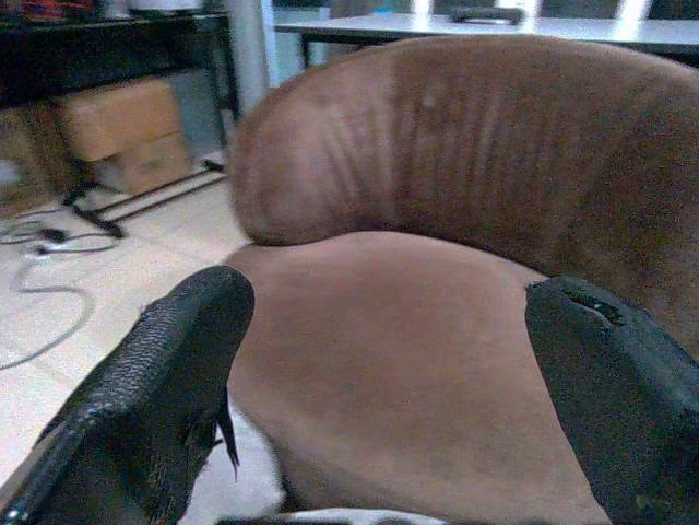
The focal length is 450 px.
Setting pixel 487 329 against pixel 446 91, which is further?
pixel 446 91

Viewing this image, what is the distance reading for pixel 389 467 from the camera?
478 mm

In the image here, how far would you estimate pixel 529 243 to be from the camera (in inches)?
31.13

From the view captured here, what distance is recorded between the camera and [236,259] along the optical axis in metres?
0.84

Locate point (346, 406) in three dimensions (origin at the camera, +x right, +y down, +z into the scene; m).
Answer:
(-0.005, 0.172, 0.525)

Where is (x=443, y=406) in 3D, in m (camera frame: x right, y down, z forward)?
(0.107, 0.169, 0.513)

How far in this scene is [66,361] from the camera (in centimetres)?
115.2

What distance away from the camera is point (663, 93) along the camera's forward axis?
64.8 cm

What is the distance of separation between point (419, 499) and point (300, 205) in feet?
1.82

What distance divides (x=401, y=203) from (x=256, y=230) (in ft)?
0.96

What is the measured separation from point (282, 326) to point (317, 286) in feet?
0.33

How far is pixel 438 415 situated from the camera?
1.657ft

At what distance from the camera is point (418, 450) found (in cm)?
48.0

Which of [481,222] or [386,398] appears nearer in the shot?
[386,398]

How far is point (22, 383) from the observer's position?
1092mm

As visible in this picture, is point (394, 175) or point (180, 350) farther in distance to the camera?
point (394, 175)

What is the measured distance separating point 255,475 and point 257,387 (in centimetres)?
11.4

